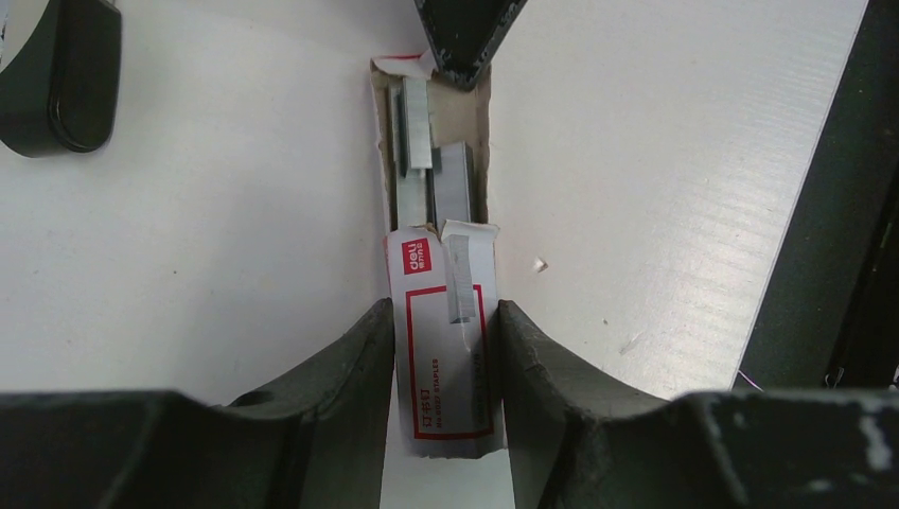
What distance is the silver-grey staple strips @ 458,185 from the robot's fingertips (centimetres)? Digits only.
4.3
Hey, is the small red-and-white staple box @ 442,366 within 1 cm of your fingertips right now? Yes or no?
No.
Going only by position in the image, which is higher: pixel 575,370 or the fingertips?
The fingertips.
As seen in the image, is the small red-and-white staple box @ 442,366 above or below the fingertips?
Below.
